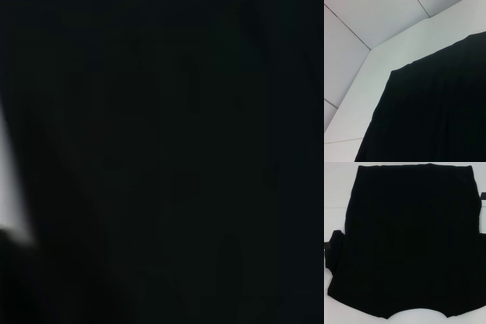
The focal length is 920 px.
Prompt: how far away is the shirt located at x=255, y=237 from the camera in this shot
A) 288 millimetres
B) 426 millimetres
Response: B

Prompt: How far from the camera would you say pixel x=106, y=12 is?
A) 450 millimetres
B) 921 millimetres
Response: A

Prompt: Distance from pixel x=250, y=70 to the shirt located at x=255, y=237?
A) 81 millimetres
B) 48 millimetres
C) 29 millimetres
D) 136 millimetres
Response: D

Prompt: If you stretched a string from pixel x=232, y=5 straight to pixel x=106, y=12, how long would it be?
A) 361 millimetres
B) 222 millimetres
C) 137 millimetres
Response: C

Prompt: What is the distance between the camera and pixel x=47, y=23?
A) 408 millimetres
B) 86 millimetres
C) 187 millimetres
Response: A

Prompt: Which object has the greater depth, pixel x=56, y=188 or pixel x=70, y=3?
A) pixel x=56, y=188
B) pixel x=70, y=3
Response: B

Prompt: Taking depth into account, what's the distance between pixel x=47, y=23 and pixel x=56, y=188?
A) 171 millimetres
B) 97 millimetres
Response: B

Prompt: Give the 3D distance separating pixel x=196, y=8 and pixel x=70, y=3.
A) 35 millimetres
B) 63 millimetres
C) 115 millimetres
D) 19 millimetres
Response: C

